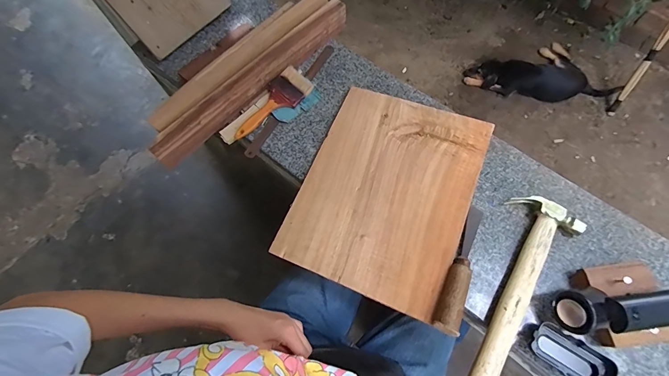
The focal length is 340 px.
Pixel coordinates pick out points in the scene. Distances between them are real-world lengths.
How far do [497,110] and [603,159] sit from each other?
553mm

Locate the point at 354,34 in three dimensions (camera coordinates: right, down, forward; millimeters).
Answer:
(122, -926, 2027)

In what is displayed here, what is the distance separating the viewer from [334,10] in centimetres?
70.0

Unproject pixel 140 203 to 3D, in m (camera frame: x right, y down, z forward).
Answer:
(-0.735, 0.060, 1.278)

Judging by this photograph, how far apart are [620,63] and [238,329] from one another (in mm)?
2390

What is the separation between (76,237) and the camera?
1227 millimetres

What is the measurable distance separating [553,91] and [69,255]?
2.29 metres

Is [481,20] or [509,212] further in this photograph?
[481,20]

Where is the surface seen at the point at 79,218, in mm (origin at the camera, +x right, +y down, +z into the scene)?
(-945, 115, 1248)

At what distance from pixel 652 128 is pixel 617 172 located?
13.90 inches

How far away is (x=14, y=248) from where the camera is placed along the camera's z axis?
4.042ft

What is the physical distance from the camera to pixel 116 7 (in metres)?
0.67

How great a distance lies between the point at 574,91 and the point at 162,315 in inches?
82.16

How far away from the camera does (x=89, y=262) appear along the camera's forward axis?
120.4 cm

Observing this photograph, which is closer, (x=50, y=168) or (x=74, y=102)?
(x=50, y=168)

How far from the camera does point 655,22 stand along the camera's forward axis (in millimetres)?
1726

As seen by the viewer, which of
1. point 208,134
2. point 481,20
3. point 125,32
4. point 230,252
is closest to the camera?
point 208,134

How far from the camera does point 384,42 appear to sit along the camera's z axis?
6.551ft

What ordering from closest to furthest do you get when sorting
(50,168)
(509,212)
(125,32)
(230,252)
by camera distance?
1. (509,212)
2. (125,32)
3. (230,252)
4. (50,168)

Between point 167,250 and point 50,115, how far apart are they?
79.0 cm

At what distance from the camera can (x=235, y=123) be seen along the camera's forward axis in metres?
0.66

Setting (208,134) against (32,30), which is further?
(32,30)

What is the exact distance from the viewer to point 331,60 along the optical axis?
722mm
